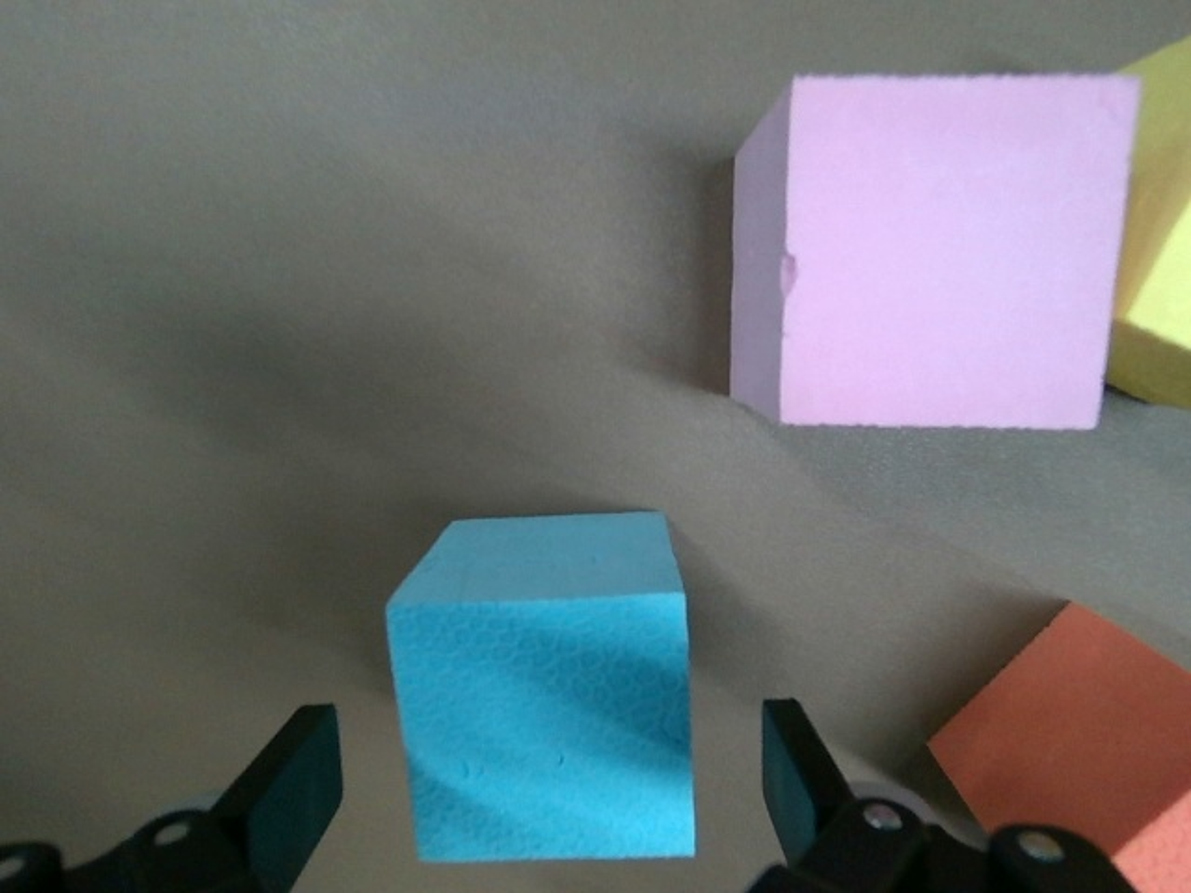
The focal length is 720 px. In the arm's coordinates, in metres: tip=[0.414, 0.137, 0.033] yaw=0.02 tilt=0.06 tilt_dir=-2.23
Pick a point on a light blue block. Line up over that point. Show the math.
Light blue block: pixel (540, 717)
Where the gripper would land: (552, 711)
Offset right in the picture ≈ 0.000 m
Offset up in the picture ≈ 0.012 m
Picture right, in the arm's axes = (cos(yaw), sin(yaw)) = (cos(0.02), sin(0.02)) = (1.000, 0.020)
Picture up, in the arm's axes = (-sin(yaw), cos(yaw)) = (-0.020, 1.000)
Move = offset right × picture right + offset up × picture up = 0.000 × (1.000, 0.020) + 0.012 × (-0.020, 1.000) = (0.000, 0.012) m
Target = tip + move = (0.414, 0.137) + (0.000, 0.012) = (0.414, 0.149) m
Length of the move = √(0.000² + 0.012²) = 0.012 m
Already lined up (within 0.02 m)? 0.012 < 0.02, so yes
